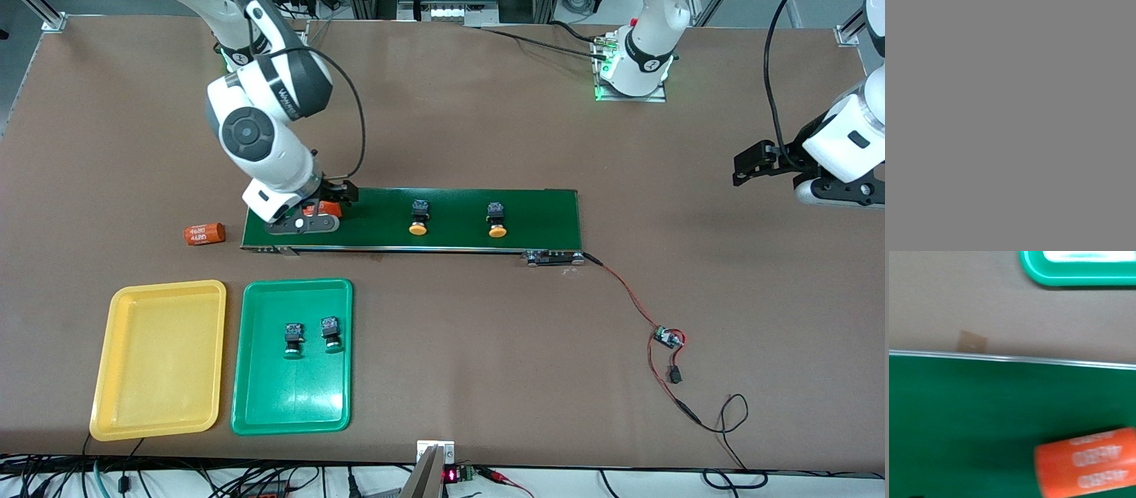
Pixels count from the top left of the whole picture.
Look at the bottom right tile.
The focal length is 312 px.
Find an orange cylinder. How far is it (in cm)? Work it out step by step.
Location: (1093, 463)
Edge pixels: (1085, 435), (1096, 491)
Size in the image = √((1096 - 1085)² + (491 - 435)²) = 57 px
Actual size ≈ 4.5 cm
Depth = focal length × actual size / size in the image = 312 × 4.5 / 57 = 24.6 cm
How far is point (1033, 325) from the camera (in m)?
0.31
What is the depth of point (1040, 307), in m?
0.31
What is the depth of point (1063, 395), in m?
0.26
